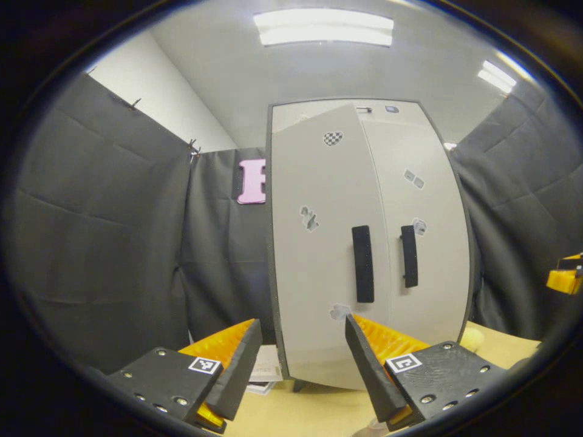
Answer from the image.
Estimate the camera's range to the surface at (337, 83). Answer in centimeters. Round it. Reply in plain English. The camera sees the surface at (337, 83) at a depth of 139 cm.
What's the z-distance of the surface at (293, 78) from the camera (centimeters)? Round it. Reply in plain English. The surface at (293, 78) is at a depth of 140 cm.
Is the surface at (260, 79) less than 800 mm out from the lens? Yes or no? no
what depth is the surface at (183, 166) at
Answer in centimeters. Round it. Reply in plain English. From the viewpoint of this photo, the surface at (183, 166) is 92 cm away.
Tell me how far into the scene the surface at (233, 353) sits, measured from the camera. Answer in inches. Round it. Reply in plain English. The surface at (233, 353) is at a depth of 3 in.
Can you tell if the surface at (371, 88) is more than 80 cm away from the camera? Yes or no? yes
